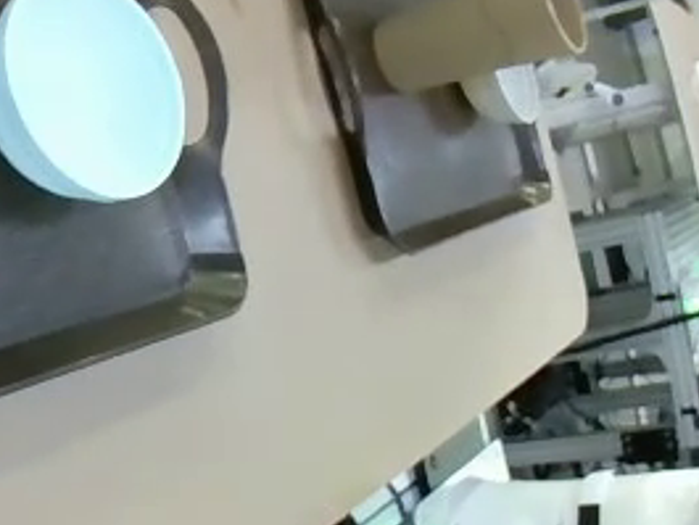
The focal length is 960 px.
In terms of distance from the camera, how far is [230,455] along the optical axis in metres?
0.55

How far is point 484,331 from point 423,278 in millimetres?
119

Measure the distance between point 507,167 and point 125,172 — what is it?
0.63m

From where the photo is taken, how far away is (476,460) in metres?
1.12

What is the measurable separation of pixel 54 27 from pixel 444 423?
0.49 m

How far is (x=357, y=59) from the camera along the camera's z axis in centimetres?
76.2

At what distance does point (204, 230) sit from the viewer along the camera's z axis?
544 millimetres

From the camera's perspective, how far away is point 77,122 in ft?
1.36

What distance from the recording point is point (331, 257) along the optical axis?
0.68 meters

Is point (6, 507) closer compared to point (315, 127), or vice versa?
point (6, 507)

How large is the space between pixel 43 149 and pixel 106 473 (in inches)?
6.72

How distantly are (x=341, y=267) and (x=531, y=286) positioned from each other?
1.230 feet

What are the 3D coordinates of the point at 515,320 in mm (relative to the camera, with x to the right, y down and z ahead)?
(167, 56, 953)

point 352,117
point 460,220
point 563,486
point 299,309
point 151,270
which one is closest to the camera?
point 151,270

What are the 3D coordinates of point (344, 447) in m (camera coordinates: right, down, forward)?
(-0.002, 0.126, 0.650)

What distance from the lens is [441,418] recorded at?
0.78 m

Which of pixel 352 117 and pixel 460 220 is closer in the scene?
pixel 352 117

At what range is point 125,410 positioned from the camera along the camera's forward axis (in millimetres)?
483

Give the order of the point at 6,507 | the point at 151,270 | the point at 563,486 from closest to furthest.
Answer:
the point at 6,507, the point at 151,270, the point at 563,486

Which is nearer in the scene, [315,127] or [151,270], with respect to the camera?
[151,270]

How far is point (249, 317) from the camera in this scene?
589 mm

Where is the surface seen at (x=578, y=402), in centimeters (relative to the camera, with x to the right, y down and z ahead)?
(71.8, 42.0, 291.0)

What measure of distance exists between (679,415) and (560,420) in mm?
545
